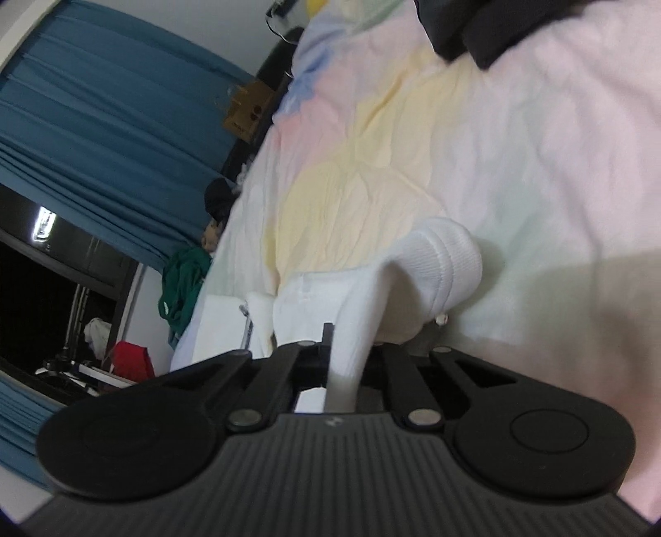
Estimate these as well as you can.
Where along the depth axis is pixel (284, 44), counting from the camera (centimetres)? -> 127.3
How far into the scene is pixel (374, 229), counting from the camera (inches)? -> 11.0
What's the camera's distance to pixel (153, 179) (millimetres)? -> 1481
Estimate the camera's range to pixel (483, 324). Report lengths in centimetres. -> 15.2
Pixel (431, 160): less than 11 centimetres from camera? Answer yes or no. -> No.
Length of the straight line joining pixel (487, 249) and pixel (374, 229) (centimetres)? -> 12.3
